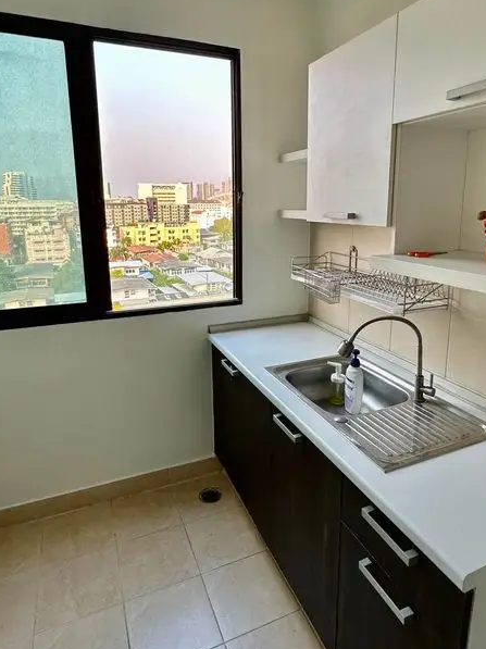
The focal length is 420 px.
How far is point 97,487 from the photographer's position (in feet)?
7.56

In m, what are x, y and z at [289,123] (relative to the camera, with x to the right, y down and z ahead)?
(0.26, -1.09, 2.13)

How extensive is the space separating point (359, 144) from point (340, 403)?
1.07 metres

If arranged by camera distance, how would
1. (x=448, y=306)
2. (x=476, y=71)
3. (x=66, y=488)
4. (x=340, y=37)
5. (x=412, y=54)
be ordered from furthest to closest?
(x=66, y=488) > (x=340, y=37) > (x=448, y=306) > (x=412, y=54) > (x=476, y=71)

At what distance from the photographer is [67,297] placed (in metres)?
2.02

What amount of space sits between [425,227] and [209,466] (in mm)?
1803

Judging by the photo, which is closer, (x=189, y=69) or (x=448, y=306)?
(x=448, y=306)

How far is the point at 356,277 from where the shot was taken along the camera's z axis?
188cm

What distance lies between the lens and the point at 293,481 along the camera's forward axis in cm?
154

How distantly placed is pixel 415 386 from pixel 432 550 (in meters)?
0.72

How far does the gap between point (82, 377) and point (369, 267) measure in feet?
4.92

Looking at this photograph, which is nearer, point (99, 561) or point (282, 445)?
point (282, 445)

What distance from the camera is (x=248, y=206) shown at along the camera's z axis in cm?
215

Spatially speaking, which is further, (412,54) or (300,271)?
(300,271)

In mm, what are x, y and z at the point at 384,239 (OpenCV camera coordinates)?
(618, -376, 1742)

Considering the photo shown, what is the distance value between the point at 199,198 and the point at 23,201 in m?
0.79

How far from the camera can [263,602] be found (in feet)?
5.70

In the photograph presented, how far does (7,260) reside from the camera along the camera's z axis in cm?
188

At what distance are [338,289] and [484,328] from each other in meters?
0.63

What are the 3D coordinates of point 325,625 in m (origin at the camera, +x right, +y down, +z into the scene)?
(0.28, 0.97, 1.44)

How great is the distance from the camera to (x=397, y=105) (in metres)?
1.24

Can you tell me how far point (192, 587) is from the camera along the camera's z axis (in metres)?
1.82

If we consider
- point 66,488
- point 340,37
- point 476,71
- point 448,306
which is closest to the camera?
point 476,71
